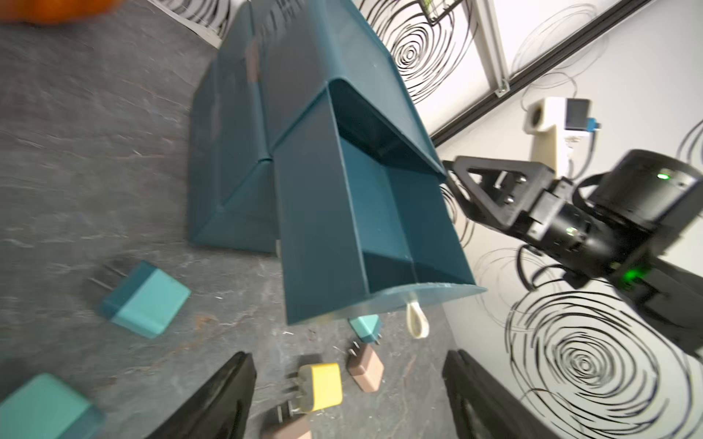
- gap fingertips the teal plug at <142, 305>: 18.3 centimetres
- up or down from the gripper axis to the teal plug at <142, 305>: down
